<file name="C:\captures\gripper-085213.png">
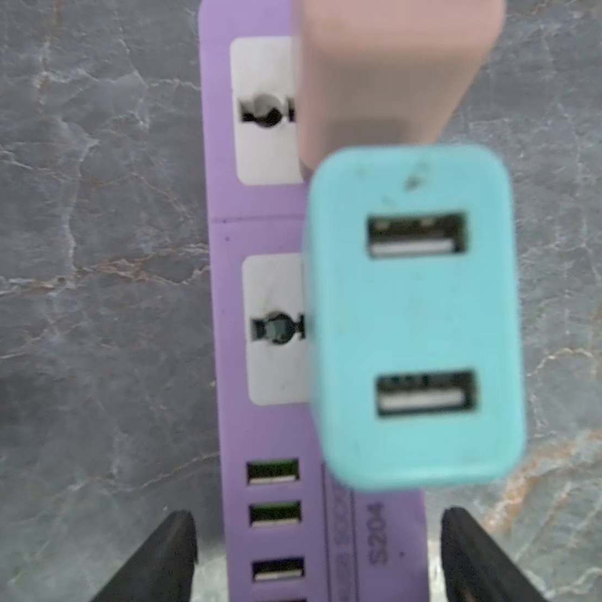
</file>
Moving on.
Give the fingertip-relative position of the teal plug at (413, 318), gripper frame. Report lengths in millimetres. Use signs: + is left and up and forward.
(-13, +68, -22)
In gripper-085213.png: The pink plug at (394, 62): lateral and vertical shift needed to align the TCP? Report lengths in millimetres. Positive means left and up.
(-11, +94)
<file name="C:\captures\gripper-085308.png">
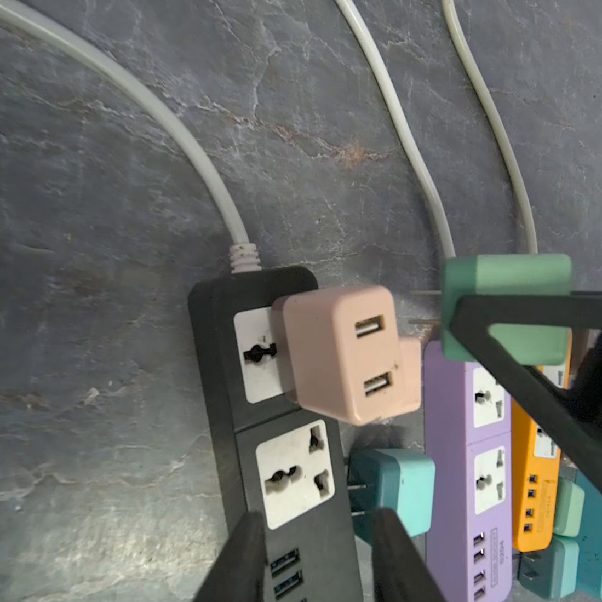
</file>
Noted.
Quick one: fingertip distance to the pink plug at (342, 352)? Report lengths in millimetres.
48
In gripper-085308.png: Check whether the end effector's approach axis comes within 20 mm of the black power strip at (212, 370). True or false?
false
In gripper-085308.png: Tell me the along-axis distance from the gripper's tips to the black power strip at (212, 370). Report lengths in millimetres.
63
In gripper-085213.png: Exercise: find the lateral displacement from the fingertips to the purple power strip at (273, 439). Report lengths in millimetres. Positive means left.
+8
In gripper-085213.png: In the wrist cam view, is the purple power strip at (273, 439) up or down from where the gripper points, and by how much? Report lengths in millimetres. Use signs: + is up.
+25
